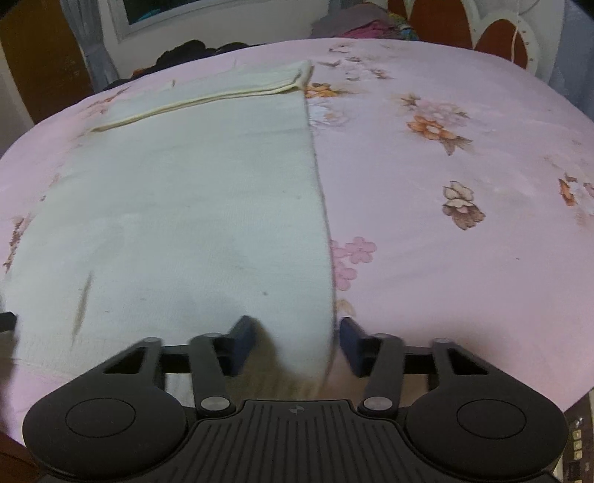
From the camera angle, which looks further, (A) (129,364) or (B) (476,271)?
(B) (476,271)

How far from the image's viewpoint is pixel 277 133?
0.28 m

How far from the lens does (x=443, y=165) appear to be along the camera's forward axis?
238 mm

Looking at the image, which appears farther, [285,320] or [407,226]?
[407,226]

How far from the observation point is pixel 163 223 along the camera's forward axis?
0.21 metres

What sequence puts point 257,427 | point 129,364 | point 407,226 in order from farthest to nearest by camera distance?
point 407,226 > point 129,364 > point 257,427

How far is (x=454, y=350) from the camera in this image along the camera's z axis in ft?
0.26

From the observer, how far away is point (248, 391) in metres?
0.14

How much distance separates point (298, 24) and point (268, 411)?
2259mm

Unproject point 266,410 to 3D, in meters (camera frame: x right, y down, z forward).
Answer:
(-0.007, 0.035, 0.056)

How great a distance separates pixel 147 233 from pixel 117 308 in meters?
0.07

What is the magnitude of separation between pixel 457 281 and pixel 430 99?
318 millimetres

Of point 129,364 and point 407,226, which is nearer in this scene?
point 129,364

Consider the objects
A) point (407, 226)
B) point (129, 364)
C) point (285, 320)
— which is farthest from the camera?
point (407, 226)

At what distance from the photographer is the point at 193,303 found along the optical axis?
0.17 metres

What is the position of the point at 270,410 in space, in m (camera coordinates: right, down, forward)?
(-0.006, 0.035, 0.056)

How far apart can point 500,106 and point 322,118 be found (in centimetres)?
34.4

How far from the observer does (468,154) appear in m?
0.25

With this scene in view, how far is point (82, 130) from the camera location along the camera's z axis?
1.318ft

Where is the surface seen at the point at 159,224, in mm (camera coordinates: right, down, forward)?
(-116, -28, 213)

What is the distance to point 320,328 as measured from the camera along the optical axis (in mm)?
156

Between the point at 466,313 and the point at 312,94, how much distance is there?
34.7 cm

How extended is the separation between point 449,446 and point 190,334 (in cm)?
15.2
